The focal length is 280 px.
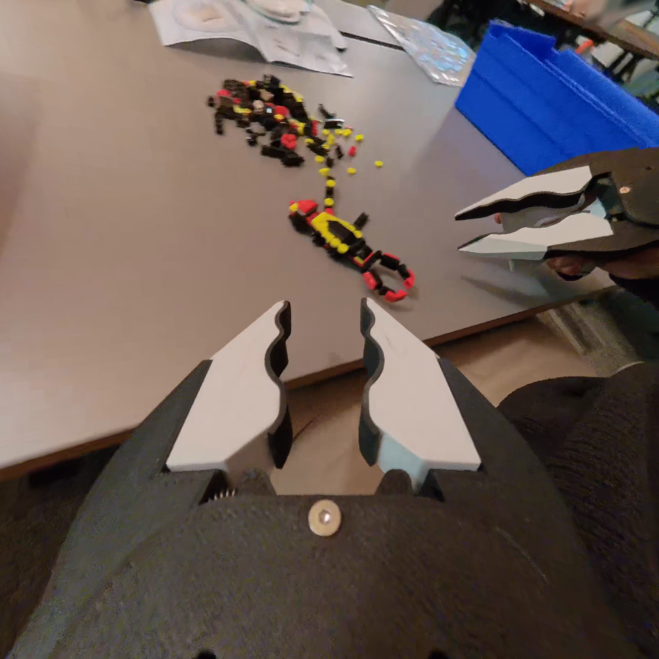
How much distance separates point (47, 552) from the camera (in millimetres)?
594

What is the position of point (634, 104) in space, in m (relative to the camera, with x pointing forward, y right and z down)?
(0.449, 0.496, -0.365)

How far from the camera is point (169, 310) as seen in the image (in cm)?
18.6

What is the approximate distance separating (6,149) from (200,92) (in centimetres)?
18.9

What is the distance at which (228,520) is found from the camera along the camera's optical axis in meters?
0.05

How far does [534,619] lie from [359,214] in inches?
11.60

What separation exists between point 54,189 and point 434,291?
31.6 centimetres

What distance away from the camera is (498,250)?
0.775 ft

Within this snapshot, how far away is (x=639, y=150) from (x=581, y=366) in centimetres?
19.2

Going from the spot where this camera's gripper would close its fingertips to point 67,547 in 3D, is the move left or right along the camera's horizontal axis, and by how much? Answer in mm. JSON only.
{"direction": "left", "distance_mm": 47}

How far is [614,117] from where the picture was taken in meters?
0.47

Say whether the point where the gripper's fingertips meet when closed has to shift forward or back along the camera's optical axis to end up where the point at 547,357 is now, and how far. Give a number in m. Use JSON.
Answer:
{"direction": "forward", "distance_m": 0.129}

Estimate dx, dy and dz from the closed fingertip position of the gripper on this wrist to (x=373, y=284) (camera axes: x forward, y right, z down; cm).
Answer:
(7.1, 3.6, -2.2)

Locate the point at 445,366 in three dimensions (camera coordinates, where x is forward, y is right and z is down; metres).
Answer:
(0.091, 0.038, 0.012)

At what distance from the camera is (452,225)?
32.5 centimetres

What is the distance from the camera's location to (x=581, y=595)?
0.146ft

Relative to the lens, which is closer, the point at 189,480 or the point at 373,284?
the point at 189,480

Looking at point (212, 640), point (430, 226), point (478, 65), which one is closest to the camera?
point (212, 640)

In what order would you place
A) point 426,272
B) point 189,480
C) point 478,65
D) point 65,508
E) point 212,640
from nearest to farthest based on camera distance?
point 212,640, point 189,480, point 426,272, point 478,65, point 65,508

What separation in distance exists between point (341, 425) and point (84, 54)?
0.44 metres

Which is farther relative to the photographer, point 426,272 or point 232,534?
point 426,272

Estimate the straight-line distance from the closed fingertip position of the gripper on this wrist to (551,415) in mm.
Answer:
198

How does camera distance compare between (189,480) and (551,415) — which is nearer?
(189,480)

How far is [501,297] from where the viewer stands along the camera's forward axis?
0.948 feet

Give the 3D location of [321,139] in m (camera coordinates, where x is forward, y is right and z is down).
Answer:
(0.329, -0.010, -0.226)

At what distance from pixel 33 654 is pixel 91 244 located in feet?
0.72

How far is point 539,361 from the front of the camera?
0.28m
